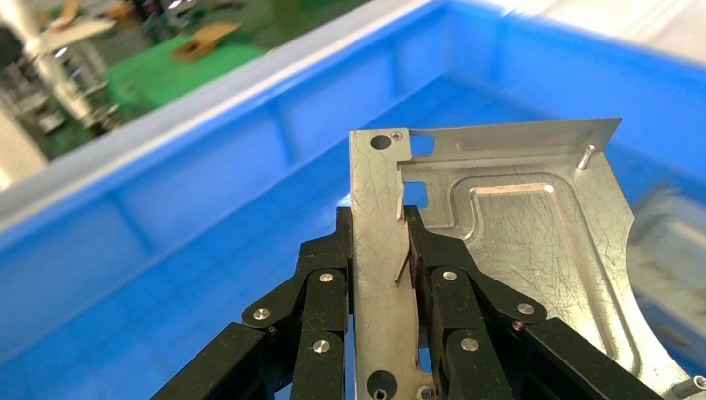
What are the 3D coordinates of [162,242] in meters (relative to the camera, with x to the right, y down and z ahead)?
(-0.143, 0.032, 0.319)

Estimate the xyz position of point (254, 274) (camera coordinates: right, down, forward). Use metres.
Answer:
(-0.070, 0.053, 0.304)

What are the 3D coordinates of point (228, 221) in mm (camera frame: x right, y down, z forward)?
(-100, 18, 345)

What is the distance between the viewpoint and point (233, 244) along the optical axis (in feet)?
1.072

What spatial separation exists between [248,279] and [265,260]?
19 millimetres

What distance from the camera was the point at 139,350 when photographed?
27.1 cm

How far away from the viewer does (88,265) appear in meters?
0.289

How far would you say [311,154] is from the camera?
385 millimetres

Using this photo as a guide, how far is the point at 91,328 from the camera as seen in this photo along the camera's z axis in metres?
0.288

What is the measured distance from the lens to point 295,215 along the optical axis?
1.116 ft

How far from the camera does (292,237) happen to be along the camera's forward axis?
0.325 metres

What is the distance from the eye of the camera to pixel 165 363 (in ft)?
0.859

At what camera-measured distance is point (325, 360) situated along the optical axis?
0.091 m
